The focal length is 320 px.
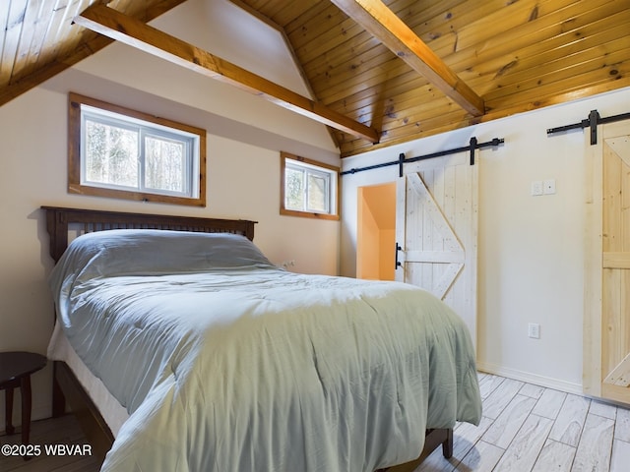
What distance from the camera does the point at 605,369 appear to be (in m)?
2.37

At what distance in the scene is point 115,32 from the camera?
1968 mm

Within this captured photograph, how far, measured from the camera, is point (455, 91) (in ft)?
8.73

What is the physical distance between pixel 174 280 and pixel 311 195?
8.94 ft

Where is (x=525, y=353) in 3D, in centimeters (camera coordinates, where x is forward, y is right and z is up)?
(280, 183, -103)

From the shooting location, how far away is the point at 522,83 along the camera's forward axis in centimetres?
280

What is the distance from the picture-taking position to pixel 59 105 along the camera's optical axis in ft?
7.48

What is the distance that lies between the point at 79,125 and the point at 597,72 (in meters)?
3.94

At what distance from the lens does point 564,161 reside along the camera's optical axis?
2.63 metres

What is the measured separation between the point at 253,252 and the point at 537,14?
113 inches

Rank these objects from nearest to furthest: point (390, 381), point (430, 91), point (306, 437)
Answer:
point (306, 437) → point (390, 381) → point (430, 91)

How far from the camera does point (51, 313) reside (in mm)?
2227

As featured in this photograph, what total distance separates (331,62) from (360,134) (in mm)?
892

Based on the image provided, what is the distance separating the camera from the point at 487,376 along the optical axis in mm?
2908

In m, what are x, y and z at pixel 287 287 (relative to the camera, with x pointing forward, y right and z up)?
(1.60, -0.13, -0.26)

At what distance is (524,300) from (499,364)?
0.64m

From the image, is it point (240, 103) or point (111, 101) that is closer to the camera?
point (111, 101)

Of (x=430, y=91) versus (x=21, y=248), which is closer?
(x=21, y=248)

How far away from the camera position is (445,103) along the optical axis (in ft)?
10.8

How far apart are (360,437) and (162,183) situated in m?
2.64

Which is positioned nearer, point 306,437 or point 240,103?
point 306,437

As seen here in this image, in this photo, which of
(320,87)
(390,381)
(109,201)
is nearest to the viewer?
(390,381)

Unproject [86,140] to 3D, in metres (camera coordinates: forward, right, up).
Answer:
(2.48, -1.77, 0.74)
